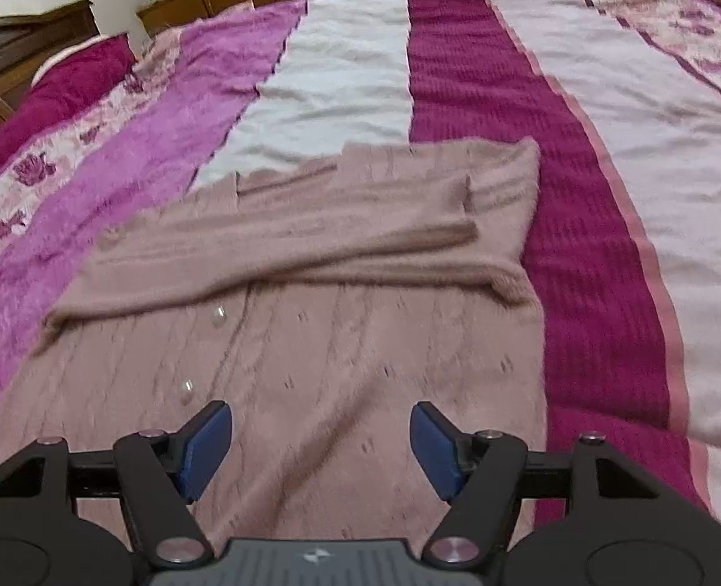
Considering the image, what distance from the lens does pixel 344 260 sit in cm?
33.2

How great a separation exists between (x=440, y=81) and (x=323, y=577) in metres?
0.640

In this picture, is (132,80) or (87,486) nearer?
(87,486)

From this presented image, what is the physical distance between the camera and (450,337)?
27.4 cm

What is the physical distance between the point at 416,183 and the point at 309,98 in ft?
1.214

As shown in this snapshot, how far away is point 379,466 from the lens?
23.0 cm

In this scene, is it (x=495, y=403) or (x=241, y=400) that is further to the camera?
(x=241, y=400)

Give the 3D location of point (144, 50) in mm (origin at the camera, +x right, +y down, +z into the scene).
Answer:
(-759, -887, 1385)

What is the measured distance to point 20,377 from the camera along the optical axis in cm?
35.3

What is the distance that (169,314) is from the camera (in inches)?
14.12

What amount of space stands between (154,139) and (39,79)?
0.808 metres

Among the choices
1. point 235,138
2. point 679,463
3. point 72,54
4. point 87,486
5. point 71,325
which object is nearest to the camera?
point 87,486

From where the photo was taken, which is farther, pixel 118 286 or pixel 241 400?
pixel 118 286

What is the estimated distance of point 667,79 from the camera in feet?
1.418

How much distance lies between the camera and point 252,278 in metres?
0.348

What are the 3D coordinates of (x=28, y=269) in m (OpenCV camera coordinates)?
(-0.471, -0.036, 0.542)

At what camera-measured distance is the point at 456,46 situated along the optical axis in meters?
0.688

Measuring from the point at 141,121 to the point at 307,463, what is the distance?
38.49 inches

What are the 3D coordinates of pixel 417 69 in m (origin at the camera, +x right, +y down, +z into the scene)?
(0.092, -0.340, 0.649)

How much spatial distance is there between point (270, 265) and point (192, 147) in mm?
454

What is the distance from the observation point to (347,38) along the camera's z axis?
85.6cm

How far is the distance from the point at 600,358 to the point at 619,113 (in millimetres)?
310

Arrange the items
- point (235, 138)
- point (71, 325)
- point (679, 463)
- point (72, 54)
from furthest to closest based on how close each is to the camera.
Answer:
point (72, 54) > point (235, 138) > point (71, 325) > point (679, 463)
